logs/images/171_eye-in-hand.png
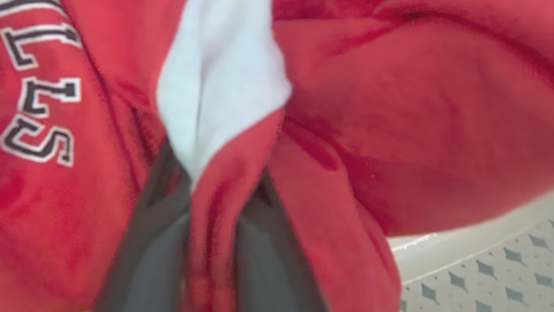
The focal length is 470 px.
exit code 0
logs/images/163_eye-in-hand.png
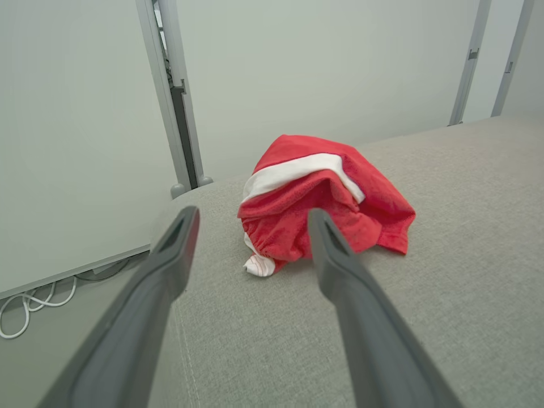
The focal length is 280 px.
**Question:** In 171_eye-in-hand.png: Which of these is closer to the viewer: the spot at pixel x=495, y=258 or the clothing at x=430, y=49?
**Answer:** Closer: the clothing at x=430, y=49

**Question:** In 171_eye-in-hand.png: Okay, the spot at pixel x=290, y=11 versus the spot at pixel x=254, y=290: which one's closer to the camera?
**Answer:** The spot at pixel x=254, y=290, by the look of it.

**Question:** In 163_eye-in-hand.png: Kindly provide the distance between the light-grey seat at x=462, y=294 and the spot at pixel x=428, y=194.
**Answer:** Estimated: 6.5 inches.

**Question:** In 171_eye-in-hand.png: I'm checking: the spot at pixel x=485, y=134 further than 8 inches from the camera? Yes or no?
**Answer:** no

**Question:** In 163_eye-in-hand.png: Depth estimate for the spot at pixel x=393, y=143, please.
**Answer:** Roughly 22.6 inches.

